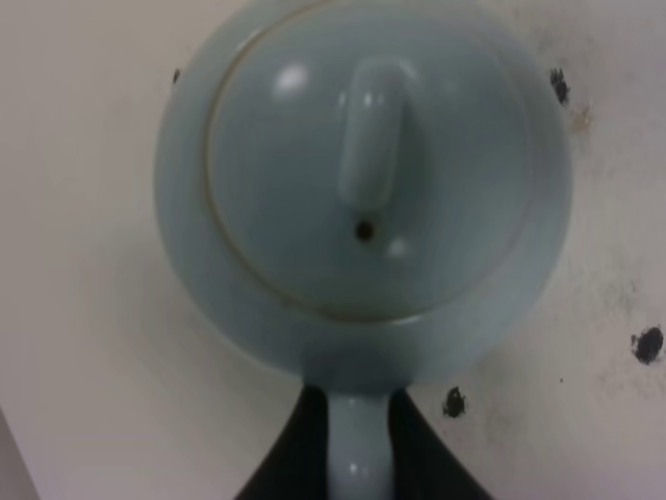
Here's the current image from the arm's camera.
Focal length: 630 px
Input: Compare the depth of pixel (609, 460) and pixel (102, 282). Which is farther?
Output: pixel (102, 282)
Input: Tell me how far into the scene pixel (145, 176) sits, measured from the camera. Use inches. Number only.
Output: 10.9
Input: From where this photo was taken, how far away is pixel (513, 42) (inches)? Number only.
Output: 7.9
